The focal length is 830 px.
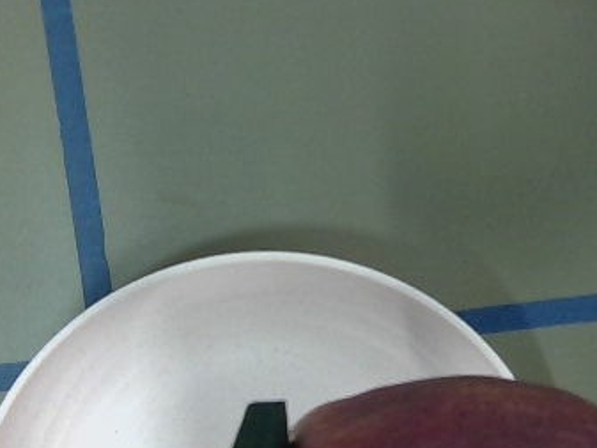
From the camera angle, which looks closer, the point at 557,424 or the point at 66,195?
the point at 557,424

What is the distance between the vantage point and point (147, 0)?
0.29 meters

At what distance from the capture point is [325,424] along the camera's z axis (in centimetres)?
15.5

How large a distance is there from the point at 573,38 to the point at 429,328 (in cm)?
11.2

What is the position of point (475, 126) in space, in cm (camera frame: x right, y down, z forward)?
(6.2, -3.4, 28.5)

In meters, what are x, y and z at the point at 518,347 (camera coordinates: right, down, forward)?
(0.079, 0.045, 0.292)

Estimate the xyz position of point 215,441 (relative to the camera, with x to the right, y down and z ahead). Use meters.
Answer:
(-0.029, 0.077, 0.297)

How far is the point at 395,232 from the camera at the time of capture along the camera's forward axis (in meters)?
0.29

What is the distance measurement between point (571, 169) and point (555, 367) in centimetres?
7.2

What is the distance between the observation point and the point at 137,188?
294 millimetres

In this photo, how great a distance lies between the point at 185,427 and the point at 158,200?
0.262 feet

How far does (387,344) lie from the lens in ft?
0.94

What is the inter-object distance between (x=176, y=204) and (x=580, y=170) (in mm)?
142

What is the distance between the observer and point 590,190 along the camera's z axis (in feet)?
0.94

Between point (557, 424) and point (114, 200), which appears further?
point (114, 200)

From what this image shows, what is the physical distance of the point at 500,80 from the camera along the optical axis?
0.28 metres

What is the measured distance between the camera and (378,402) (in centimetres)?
15.7

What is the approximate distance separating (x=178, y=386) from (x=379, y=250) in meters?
0.09

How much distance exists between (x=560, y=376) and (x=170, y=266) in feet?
0.48

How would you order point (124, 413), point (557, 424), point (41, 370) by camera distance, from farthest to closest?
point (124, 413) → point (41, 370) → point (557, 424)

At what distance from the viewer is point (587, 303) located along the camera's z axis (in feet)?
0.95

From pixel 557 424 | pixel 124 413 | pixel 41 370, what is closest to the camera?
pixel 557 424
